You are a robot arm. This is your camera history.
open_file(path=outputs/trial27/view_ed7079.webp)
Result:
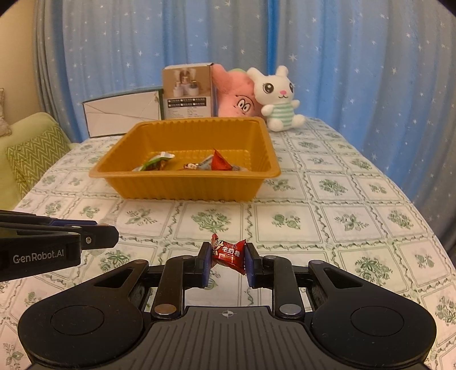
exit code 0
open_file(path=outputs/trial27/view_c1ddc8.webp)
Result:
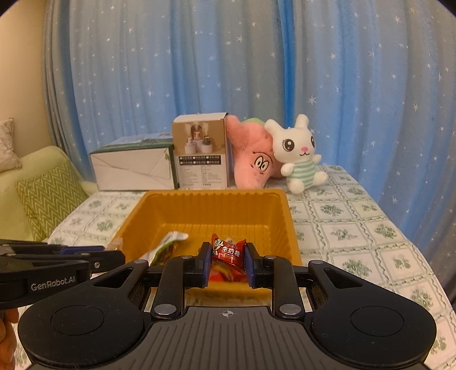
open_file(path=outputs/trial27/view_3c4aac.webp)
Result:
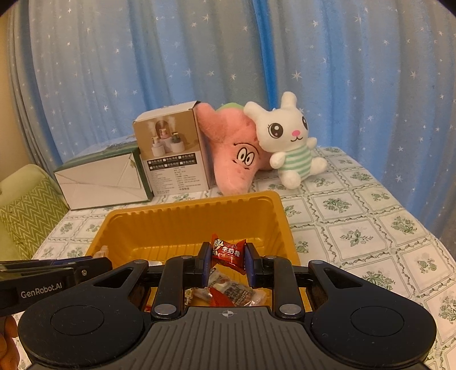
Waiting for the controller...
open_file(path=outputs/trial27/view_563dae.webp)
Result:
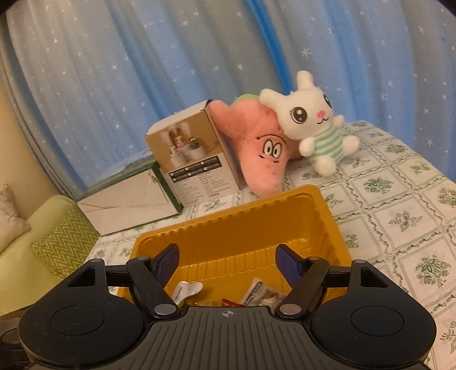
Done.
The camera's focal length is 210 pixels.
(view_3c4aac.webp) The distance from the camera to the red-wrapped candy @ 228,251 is 131 millimetres.
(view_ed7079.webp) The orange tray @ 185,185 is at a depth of 286 millimetres.
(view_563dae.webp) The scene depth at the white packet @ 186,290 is 253 millimetres.
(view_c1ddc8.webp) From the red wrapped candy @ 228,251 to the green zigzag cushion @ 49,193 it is 1235 millimetres.
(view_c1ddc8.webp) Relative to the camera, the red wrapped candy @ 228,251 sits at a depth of 132 millimetres.
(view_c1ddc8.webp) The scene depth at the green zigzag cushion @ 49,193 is 877 millimetres.
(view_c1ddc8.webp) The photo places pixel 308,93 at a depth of 584 millimetres.
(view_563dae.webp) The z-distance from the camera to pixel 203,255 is 305 millimetres.
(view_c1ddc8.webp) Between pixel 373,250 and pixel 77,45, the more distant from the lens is pixel 77,45.
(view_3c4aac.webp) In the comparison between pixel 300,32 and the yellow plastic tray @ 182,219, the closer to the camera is the yellow plastic tray @ 182,219.
